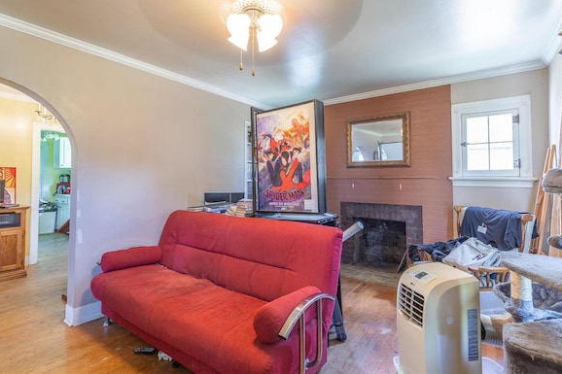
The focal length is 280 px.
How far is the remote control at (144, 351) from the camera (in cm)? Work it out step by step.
Opposite edges: (133, 350), (156, 350)
True size across the line of sight ≈ 17.6 cm
Size in the image = 156 − 133 = 23 px
Depth = focal length × true size / size in the image = 280 × 17.6 / 23 = 214.3 cm
